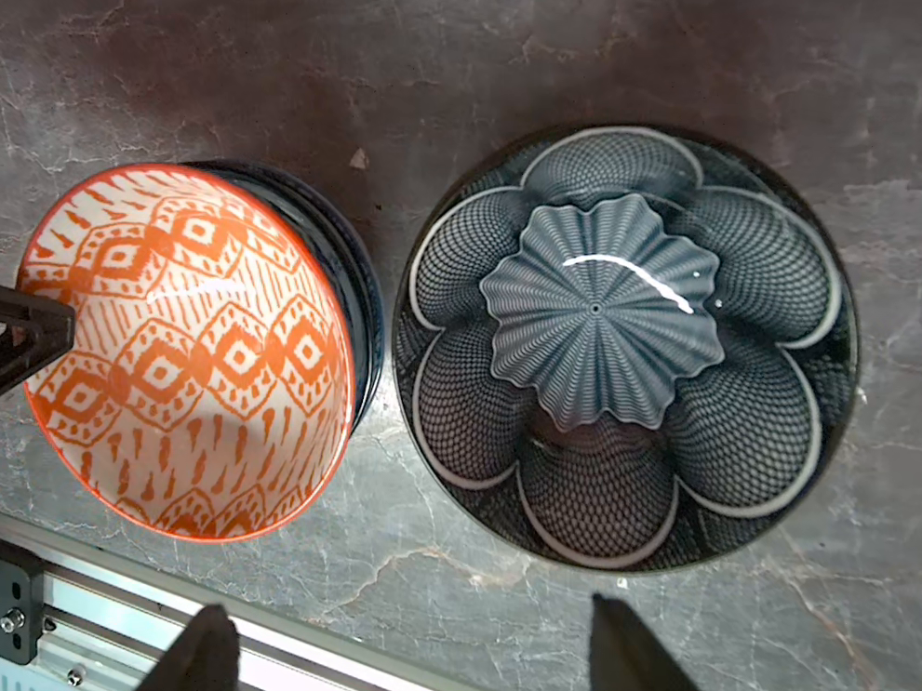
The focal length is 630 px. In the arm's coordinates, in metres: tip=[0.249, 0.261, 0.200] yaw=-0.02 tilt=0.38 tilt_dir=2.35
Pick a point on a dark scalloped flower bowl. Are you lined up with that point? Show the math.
Dark scalloped flower bowl: pixel (621, 349)
Going straight down, the gripper lands at: (505, 377)
Offset right in the image ≈ 0.036 m
Offset up in the image ≈ 0.009 m
Image right, in the arm's axes = (cos(yaw), sin(yaw)) = (cos(-0.02), sin(-0.02)) = (1.000, -0.020)
Image up, in the arm's axes = (-sin(yaw), cos(yaw)) = (0.020, 1.000)
Move = offset right · image right + offset up · image up = 0.036 · (1.000, -0.020) + 0.009 · (0.020, 1.000) = (0.036, 0.008) m
Goal = tip + move = (0.249, 0.261) + (0.036, 0.008) = (0.285, 0.269) m
Length of the move = √(0.036² + 0.008²) = 0.037 m
Lined up (within 0.02 m)? 0.037 ≥ 0.02, so no
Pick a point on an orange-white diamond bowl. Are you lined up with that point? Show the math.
Orange-white diamond bowl: pixel (189, 349)
Going straight down, the gripper lands at: (505, 377)
Offset right in the image ≈ -0.125 m
Offset up in the image ≈ -0.004 m
Image right, in the arm's axes = (cos(yaw), sin(yaw)) = (cos(-0.02), sin(-0.02)) = (1.000, -0.020)
Image up, in the arm's axes = (-sin(yaw), cos(yaw)) = (0.020, 1.000)
Move = offset right · image right + offset up · image up = -0.125 · (1.000, -0.020) + (-0.004) · (0.020, 1.000) = (-0.125, -0.002) m
Goal = tip + move = (0.249, 0.261) + (-0.125, -0.002) = (0.124, 0.259) m
Length of the move = √((-0.125)² + (-0.002)²) = 0.125 m
Lined up (within 0.02 m)? 0.125 ≥ 0.02, so no
